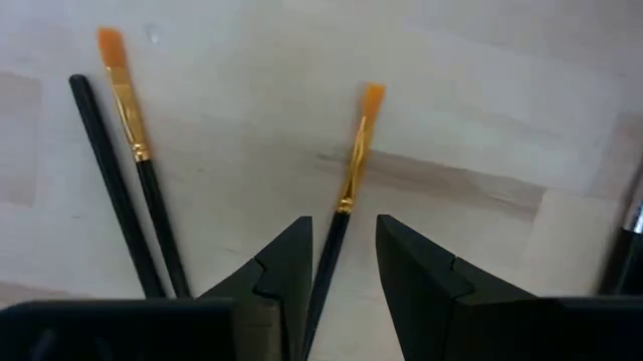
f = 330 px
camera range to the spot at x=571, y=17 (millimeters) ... 112
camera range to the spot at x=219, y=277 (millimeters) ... 124
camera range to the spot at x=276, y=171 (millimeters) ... 117
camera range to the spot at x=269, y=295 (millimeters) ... 59
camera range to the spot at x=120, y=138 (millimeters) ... 112
